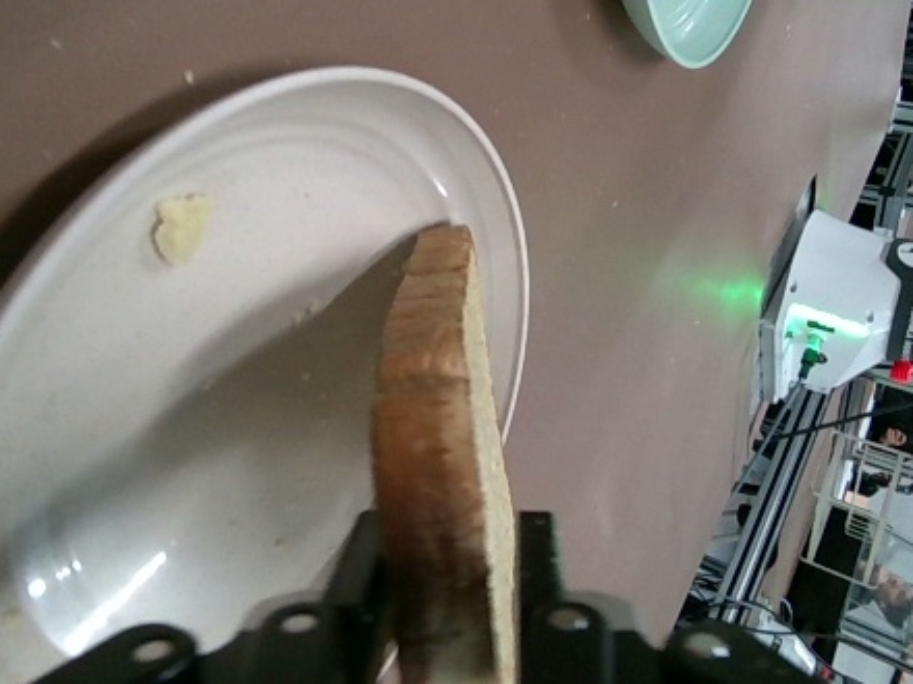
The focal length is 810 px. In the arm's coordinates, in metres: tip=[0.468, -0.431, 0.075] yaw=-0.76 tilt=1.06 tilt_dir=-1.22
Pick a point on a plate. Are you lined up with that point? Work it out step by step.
Plate: at (150, 434)
Going straight down, the gripper lands at: (224, 441)
Gap right in the image ≈ -0.018 m
Gap up in the image ≈ 0.015 m
Image right, in the arm's axes = (cos(yaw), sin(yaw)) = (cos(-0.76), sin(-0.76)) = (0.725, -0.689)
Image up, in the arm's axes = (-sin(yaw), cos(yaw)) = (0.689, 0.725)
Move = gap right · image right + gap up · image up = -0.018 · (0.725, -0.689) + 0.015 · (0.689, 0.725) = (-0.003, 0.023) m
New position = tip + move = (0.468, -0.431) + (-0.003, 0.023) = (0.465, -0.408) m
Length of the move = √((-0.003)² + 0.023²) = 0.023 m
Lined up (within 0.02 m)? 0.023 ≥ 0.02, so no
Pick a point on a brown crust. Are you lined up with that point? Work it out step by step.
Brown crust: at (449, 434)
Going straight down, the gripper lands at: (224, 441)
Gap right in the image ≈ -0.007 m, after correcting for the viewing angle (in raw pixels, the point is right of the landing spot)
Gap up in the image ≈ 0.039 m
Image right, in the arm's axes = (cos(yaw), sin(yaw)) = (cos(-0.76), sin(-0.76)) = (0.725, -0.689)
Image up, in the arm's axes = (-sin(yaw), cos(yaw)) = (0.689, 0.725)
Move = gap right · image right + gap up · image up = -0.007 · (0.725, -0.689) + 0.039 · (0.689, 0.725) = (0.022, 0.033) m
New position = tip + move = (0.468, -0.431) + (0.022, 0.033) = (0.490, -0.398) m
Length of the move = √(0.022² + 0.033²) = 0.040 m
Lined up (within 0.02 m)? 0.040 ≥ 0.02, so no
